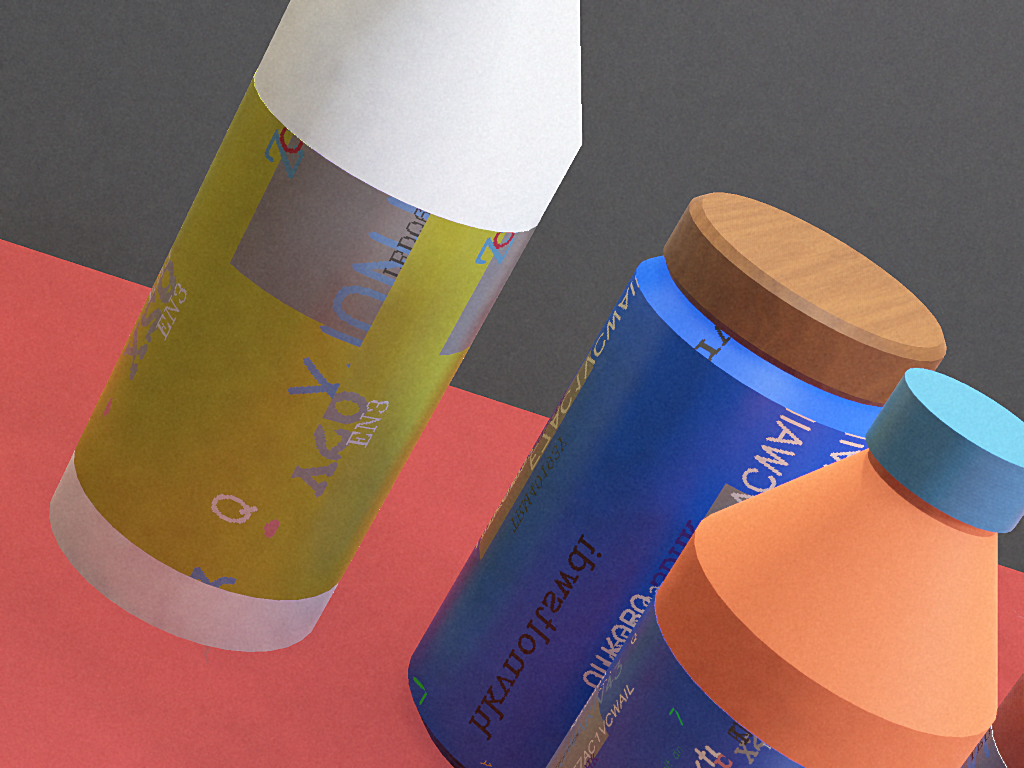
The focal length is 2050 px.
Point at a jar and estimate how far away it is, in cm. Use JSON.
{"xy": [658, 452], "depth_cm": 41.5}
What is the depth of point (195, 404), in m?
0.429
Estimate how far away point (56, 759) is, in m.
0.392
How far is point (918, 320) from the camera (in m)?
0.430
